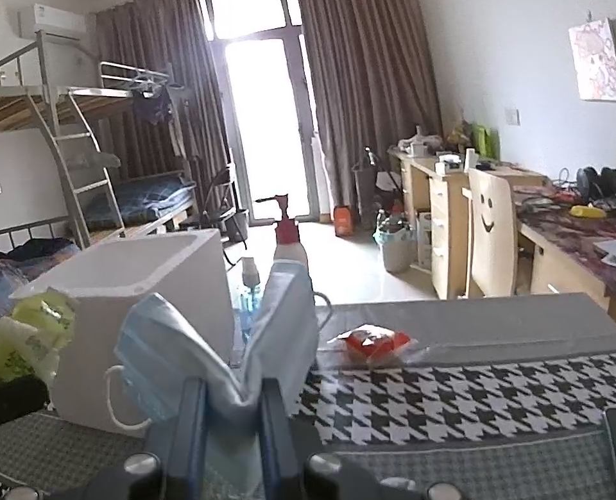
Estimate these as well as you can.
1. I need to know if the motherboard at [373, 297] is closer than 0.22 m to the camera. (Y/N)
I can't tell, because I don't see any motherboard.
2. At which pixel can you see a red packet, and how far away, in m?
[373, 341], 0.4 m
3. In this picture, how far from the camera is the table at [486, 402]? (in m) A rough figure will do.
It's roughly 0.3 m from the lens.
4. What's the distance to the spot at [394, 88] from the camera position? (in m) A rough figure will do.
Somewhere near 3.5 m.
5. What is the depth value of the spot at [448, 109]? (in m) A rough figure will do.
Approximately 3.2 m.
